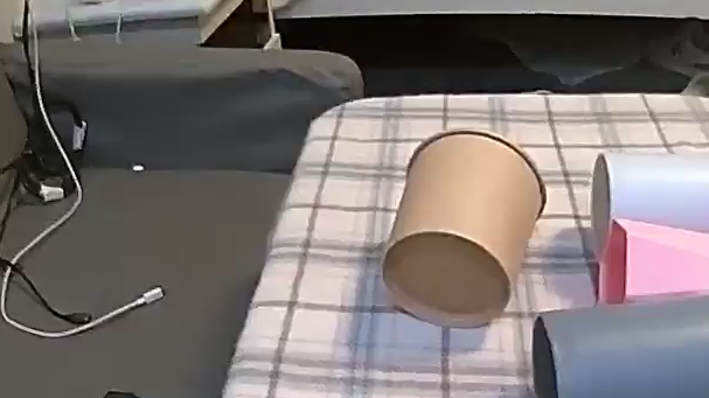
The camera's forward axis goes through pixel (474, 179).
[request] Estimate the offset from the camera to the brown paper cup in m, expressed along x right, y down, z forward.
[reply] (0.009, 0.008, 0.384)
